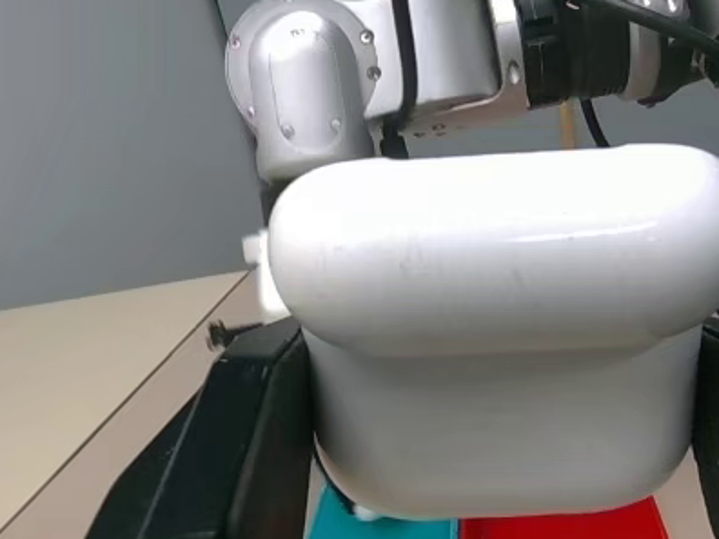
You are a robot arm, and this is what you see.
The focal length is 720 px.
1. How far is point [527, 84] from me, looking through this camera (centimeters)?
29.8 cm
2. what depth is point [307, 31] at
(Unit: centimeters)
27.4 cm
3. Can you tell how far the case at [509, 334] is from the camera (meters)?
0.075 m
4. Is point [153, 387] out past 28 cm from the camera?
yes
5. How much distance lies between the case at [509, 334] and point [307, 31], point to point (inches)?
8.8 in
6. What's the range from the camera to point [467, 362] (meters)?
0.084 m
